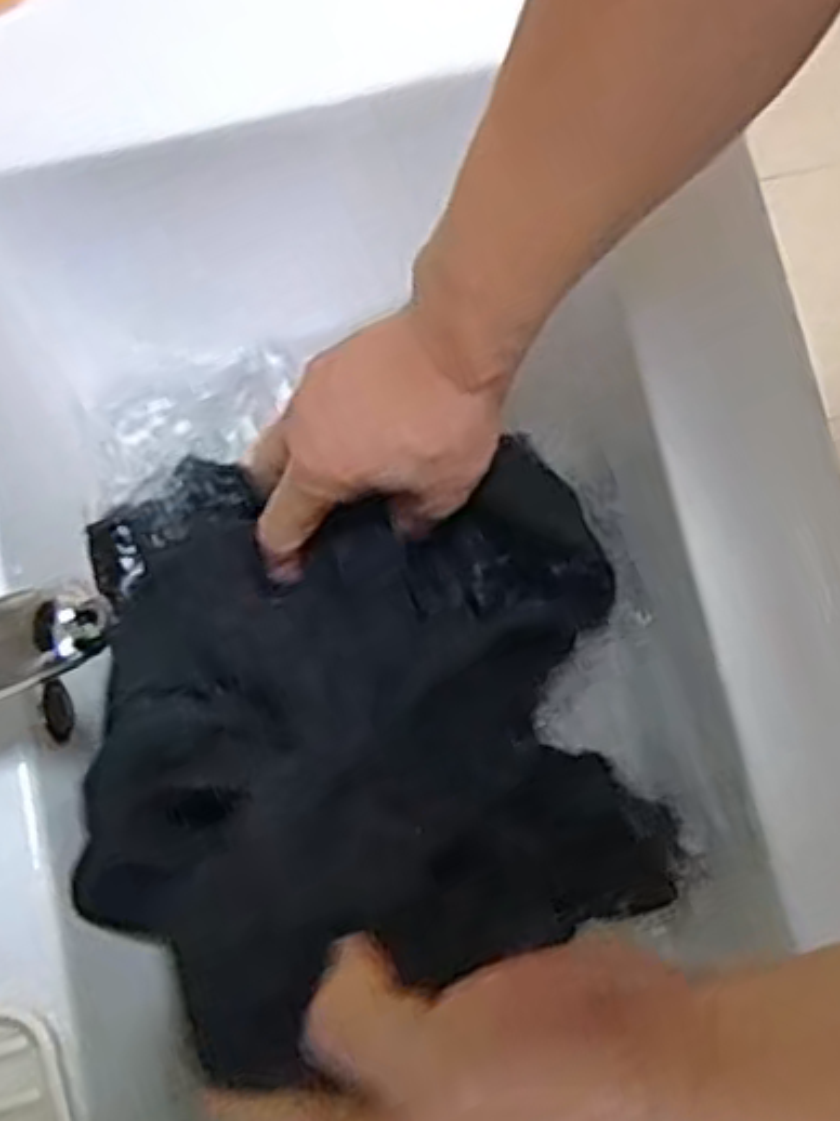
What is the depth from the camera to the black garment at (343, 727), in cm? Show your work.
Opposite edges: (243, 466), (243, 1091)
Real size parallel to the image plane ≈ 27.5 cm
Apparent size = 1091 − 466 = 625 px
Focal length ≈ 1230 px
Distance from the camera = focal length × real size ÷ apparent size = 1230 × 27.5 ÷ 625 = 54.1 cm
